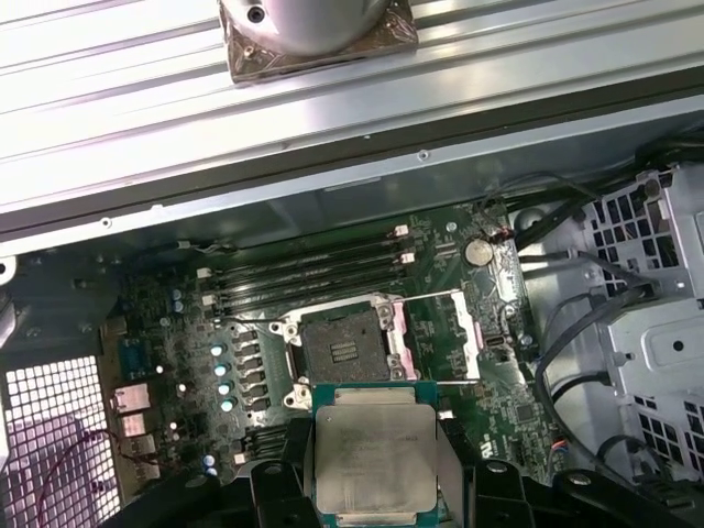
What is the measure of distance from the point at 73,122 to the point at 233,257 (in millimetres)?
190

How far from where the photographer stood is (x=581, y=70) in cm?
35.6

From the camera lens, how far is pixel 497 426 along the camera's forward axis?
319 mm

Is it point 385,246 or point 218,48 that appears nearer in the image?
point 385,246

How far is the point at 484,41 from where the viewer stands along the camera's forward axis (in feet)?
1.20

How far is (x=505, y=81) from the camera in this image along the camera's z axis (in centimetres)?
36.0

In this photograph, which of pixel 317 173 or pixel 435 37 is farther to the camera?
pixel 435 37

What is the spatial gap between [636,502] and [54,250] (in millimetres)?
258

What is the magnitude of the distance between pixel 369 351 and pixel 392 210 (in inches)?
4.11

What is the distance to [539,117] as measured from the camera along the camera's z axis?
0.18 m

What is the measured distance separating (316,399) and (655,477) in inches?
9.67

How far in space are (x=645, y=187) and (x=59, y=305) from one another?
346 millimetres

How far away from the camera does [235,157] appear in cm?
36.3

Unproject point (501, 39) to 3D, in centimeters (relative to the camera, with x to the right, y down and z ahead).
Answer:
(12.8, -19.4, 36.4)

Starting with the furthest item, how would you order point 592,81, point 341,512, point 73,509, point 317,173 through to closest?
point 592,81
point 73,509
point 317,173
point 341,512

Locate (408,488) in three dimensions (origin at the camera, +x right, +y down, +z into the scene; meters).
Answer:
(0.021, 0.078, 0.153)

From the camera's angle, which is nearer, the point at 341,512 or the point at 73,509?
the point at 341,512

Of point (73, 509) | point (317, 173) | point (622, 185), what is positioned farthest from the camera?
point (622, 185)

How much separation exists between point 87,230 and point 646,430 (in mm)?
381

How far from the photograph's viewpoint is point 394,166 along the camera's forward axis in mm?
184

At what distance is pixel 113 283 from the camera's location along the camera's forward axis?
282 mm

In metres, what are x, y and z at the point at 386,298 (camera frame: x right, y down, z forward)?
(0.028, 0.022, 0.324)

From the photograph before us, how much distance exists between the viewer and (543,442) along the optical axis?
0.32 m
